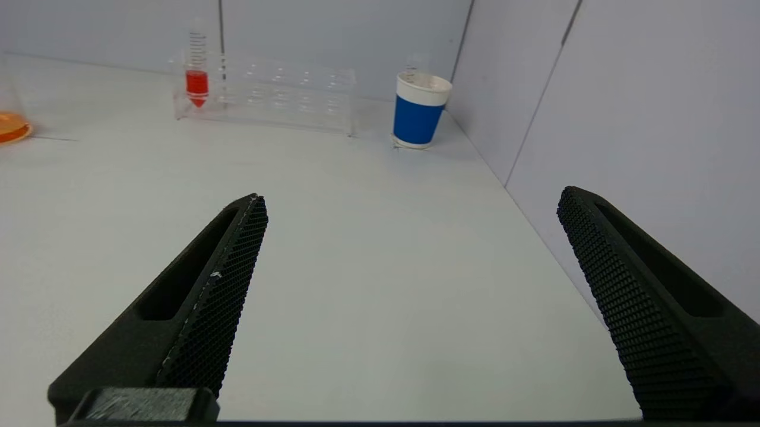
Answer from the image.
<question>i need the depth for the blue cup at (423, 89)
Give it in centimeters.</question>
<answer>around 50 centimeters</answer>
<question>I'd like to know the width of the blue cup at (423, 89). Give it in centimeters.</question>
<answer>around 6 centimeters</answer>
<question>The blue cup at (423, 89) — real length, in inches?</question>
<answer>around 4 inches</answer>
